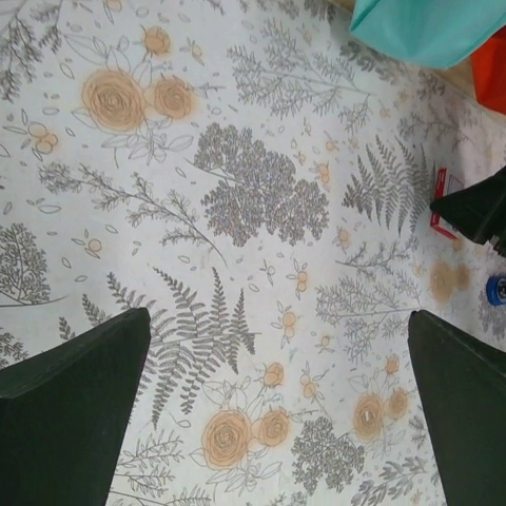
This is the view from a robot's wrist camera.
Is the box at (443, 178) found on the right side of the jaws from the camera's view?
Yep
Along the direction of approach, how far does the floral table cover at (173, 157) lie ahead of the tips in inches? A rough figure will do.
Still 7 inches.
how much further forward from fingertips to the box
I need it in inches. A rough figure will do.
Around 12 inches to go.
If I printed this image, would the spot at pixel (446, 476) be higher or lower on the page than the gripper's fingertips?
In the image, the spot at pixel (446, 476) appears lower than the gripper's fingertips.
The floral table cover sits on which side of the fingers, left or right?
Should be left.
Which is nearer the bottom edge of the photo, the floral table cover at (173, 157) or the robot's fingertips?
The robot's fingertips are closer to the bottom edge than the floral table cover at (173, 157).
